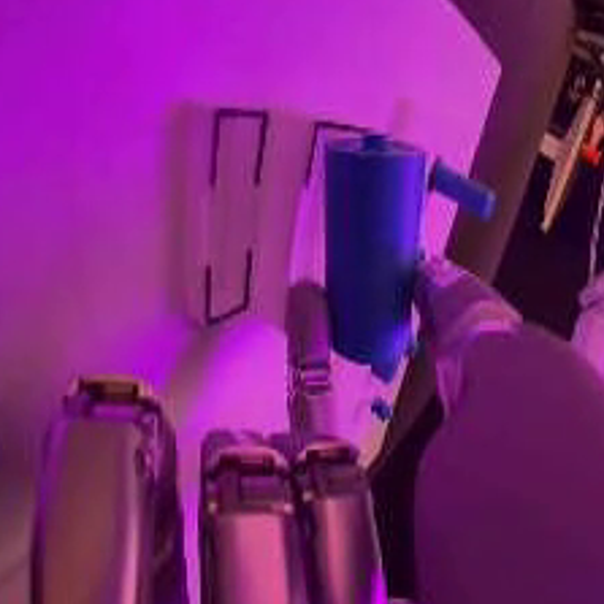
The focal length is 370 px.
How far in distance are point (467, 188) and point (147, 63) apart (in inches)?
7.62

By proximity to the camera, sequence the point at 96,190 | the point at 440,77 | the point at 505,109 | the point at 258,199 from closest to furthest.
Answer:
the point at 96,190, the point at 258,199, the point at 440,77, the point at 505,109

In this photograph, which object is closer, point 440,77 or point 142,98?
point 142,98

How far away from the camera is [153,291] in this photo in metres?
0.12

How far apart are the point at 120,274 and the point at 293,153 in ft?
0.24

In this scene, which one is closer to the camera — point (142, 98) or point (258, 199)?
point (142, 98)

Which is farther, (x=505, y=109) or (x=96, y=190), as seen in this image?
(x=505, y=109)

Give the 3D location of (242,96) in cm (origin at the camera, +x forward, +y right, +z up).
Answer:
(11.6, -2.1, 5.4)

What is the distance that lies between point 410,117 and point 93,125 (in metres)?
0.17

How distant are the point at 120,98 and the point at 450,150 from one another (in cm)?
23.5

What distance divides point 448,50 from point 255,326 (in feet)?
0.57

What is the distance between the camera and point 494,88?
0.28 meters

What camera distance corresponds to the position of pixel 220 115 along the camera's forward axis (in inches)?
4.46

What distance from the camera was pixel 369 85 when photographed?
0.16 meters

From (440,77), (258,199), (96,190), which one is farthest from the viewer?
(440,77)

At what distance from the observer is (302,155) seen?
147 millimetres

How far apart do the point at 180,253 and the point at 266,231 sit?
0.128 feet

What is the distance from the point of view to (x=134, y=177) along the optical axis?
100 mm

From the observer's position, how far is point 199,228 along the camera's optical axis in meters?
0.12

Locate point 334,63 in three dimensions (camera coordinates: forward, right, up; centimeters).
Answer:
(14.0, 1.0, 7.7)

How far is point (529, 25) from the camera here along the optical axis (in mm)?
283

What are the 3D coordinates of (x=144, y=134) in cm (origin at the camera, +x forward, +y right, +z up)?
(9.8, -4.4, 3.8)

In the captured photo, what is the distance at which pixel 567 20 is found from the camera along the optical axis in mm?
384
